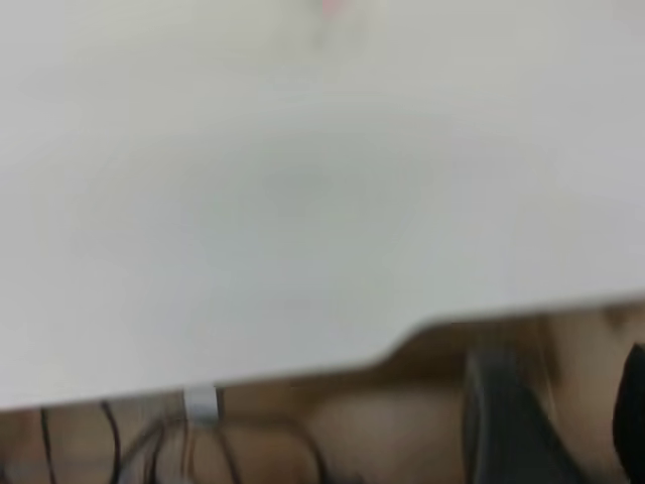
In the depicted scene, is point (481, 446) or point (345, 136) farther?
point (345, 136)

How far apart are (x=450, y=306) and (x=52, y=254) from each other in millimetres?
297

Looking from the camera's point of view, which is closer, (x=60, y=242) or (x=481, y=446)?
(x=481, y=446)

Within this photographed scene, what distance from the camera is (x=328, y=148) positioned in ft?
1.570

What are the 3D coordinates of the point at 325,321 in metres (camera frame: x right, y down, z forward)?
(-0.003, 0.053, 0.451)

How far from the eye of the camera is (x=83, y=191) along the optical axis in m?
0.472

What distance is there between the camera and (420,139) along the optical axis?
0.479 meters

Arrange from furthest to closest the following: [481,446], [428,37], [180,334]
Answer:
[428,37] > [180,334] > [481,446]

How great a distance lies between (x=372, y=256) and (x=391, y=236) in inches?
0.84

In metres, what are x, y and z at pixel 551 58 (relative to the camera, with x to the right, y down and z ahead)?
(0.175, -0.150, 0.491)

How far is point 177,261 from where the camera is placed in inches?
18.14

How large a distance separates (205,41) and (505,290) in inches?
11.98

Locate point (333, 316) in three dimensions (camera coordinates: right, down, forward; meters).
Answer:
(0.003, 0.049, 0.452)

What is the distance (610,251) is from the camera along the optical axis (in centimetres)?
46.0

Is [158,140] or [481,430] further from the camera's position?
[158,140]

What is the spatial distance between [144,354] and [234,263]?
9.1 cm

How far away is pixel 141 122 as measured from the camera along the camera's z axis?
48.3 centimetres

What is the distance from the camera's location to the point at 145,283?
45.7cm

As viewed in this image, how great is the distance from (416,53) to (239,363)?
27.7 centimetres

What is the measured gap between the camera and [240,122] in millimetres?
483

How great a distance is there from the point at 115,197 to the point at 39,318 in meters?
0.103

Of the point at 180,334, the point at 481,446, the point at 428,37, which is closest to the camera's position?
the point at 481,446

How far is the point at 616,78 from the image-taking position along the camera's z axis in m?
0.487
